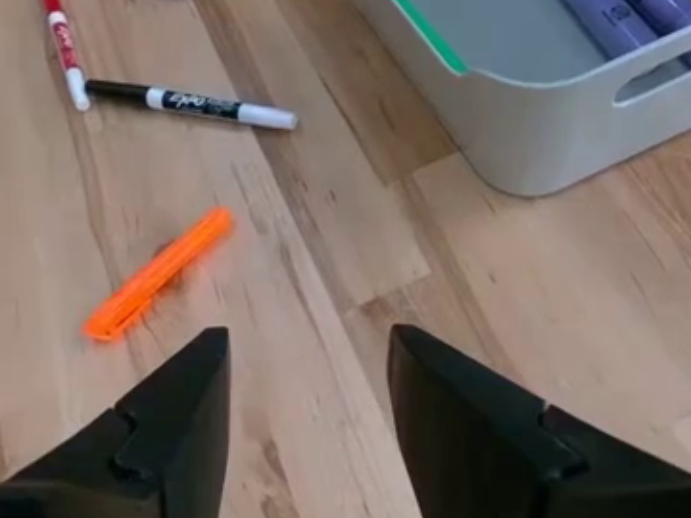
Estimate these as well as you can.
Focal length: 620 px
Robot self-check: advance 10 centimetres in gripper direction; still short of the black-and-white marker at pixel column 144, row 96? Answer yes or no.
yes

From the wrist cam's point of view, where is the purple marker at pixel column 619, row 29 relative to the gripper's aim, horizontally and vertically?
14.9 centimetres right, then 4.9 centimetres up

The red-and-white marker at pixel column 64, row 41: lateral and vertical shift needed to align the TCP?
13.4 centimetres left, then 3.8 centimetres up

Along the approach axis only, how far from the fingertips to the purple marker at pixel column 619, row 29?
around 19.1 centimetres

left or right to line up w/ the orange marker at pixel column 119, row 311?
left

What's the range from the camera to the red-and-white marker at pixel column 64, row 41?
around 39.7 centimetres

How much further along its pointing direction must the tool tip go to reach the level of the orange marker at pixel column 119, row 311?
around 16.2 centimetres

Alignment to the black-and-white marker at pixel column 144, row 96, two components please: lateral and vertical.
7.3 centimetres left, then 1.0 centimetres up

